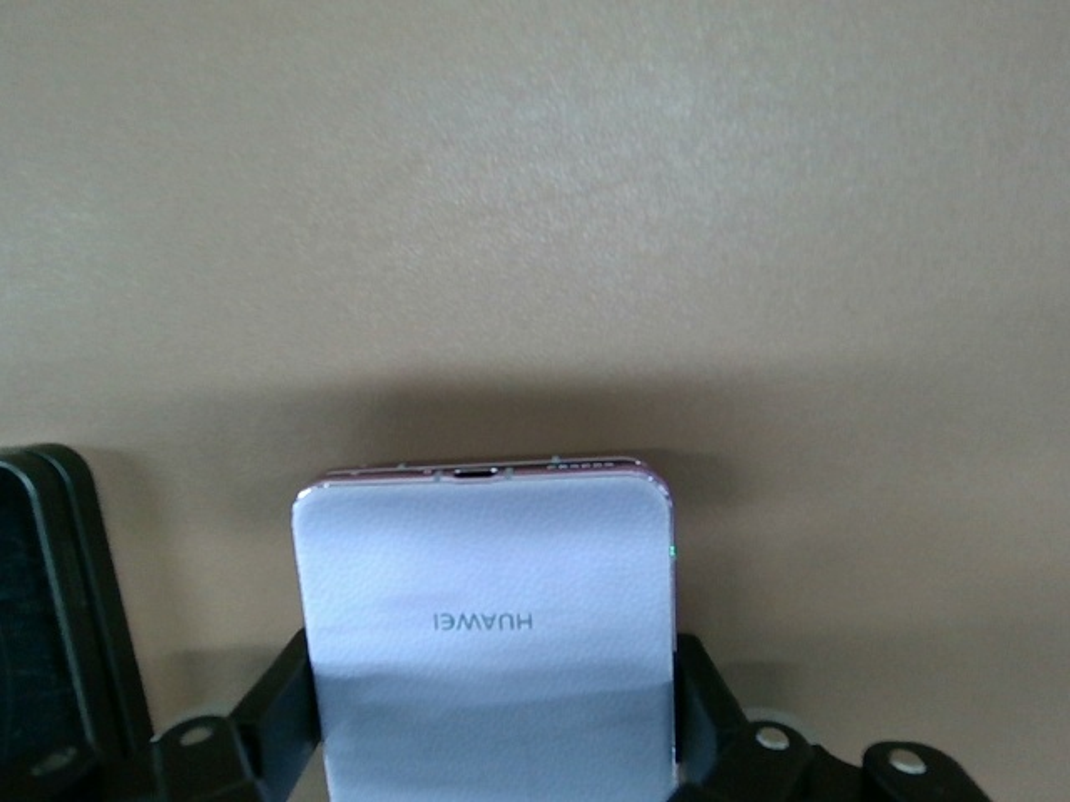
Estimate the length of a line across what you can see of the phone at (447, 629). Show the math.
Real size ≈ 7.2 cm
Opposite edges: (306, 629), (674, 629)
Size in pixels = 674 - 306 = 368 px
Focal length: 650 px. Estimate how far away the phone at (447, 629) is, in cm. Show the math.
Depth = focal length × real size / size in pixels = 650 × 7.2 / 368 = 12.7 cm
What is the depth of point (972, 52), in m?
0.119
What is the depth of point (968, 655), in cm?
13.9
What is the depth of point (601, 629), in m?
0.125
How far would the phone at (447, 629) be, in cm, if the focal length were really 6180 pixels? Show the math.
Depth = focal length × real size / size in pixels = 6180 × 7.2 / 368 = 120.9 cm
